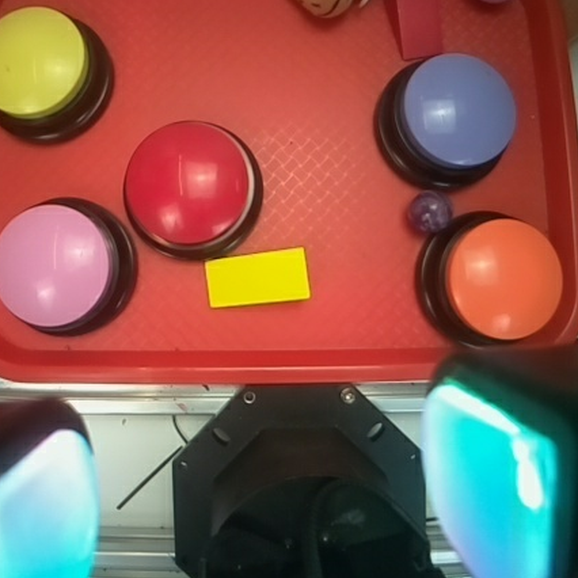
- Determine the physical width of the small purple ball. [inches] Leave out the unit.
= 1.1
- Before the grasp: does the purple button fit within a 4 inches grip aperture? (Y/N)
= Y.
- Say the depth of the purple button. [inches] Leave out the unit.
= 10.4
